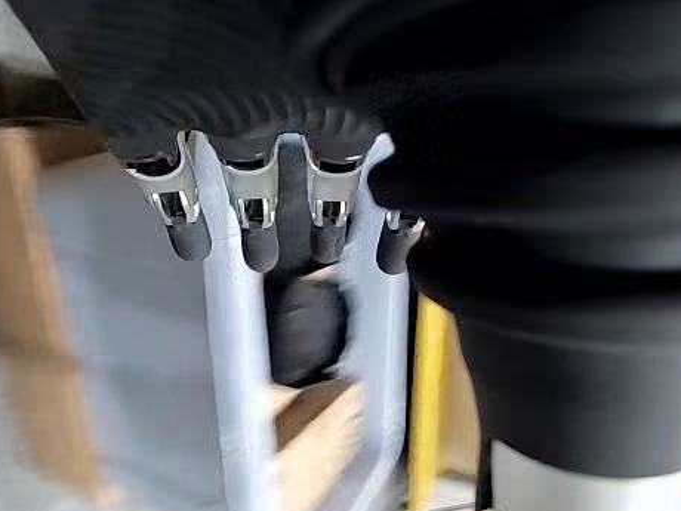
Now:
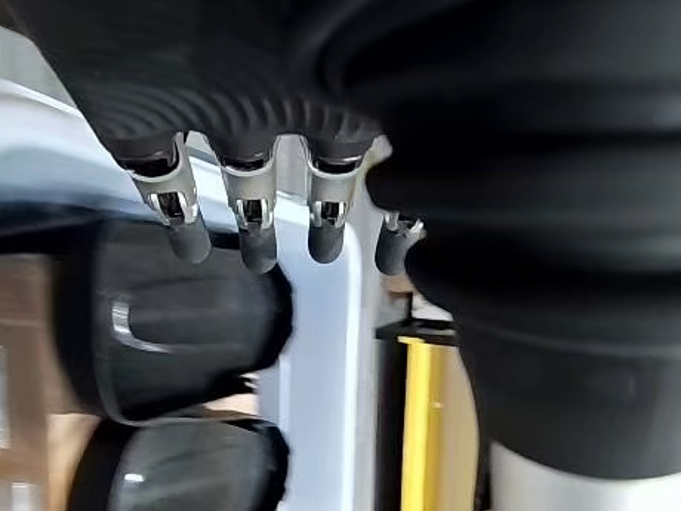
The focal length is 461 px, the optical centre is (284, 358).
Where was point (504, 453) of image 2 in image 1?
on the gripper
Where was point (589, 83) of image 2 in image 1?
on the gripper
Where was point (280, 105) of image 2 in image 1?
on the gripper
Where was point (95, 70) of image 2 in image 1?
on the gripper
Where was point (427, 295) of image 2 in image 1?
on the gripper
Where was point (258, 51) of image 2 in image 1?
on the gripper
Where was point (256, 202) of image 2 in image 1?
on the gripper
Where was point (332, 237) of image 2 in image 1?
on the gripper
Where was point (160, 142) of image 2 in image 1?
on the gripper
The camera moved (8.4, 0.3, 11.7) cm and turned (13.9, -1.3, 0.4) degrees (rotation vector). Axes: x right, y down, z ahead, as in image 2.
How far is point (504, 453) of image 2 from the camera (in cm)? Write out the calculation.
Same point in image 1: it moves with the camera, so can't triangulate
Depth by eye ≈ 7.0 cm
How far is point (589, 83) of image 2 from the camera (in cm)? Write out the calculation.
Same point in image 1: it moves with the camera, so can't triangulate
Depth by eye ≈ 4.3 cm
